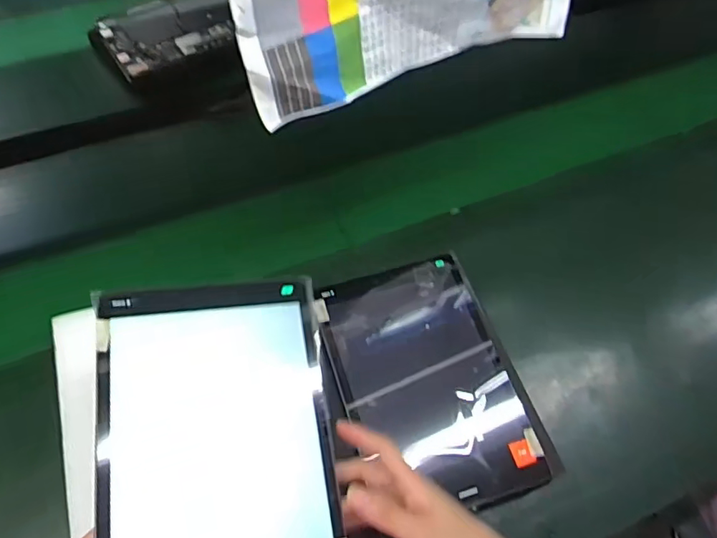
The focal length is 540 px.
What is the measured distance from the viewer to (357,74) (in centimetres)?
43.3

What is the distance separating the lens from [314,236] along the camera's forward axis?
0.713 meters

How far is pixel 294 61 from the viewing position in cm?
39.2

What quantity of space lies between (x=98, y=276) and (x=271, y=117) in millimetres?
429

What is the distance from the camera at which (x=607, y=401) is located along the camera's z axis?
1.807 feet

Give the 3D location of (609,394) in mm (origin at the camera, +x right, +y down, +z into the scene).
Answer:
(258, 129, 557)

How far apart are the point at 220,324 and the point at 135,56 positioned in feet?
1.935

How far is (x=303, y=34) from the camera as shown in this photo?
1.272 feet

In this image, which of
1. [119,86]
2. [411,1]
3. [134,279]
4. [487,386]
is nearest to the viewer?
[411,1]

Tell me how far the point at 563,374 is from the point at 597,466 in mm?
93

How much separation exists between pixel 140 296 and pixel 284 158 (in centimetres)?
59.7

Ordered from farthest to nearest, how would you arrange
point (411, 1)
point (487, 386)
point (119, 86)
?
point (119, 86) → point (487, 386) → point (411, 1)

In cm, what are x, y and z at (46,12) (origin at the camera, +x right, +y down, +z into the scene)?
(-55.1, -45.2, 95.4)

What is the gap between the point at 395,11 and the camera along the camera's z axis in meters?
0.422

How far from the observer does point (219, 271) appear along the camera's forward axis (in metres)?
0.719

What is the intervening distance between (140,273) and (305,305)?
356 mm

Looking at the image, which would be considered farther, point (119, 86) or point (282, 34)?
point (119, 86)

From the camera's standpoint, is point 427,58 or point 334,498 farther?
point 427,58

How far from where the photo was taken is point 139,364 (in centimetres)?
40.7

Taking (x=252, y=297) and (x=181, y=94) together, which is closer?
(x=252, y=297)

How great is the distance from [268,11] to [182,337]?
0.814 ft

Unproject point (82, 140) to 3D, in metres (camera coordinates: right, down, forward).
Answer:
(-0.446, -0.208, 0.874)

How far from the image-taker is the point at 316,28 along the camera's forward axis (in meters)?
0.390
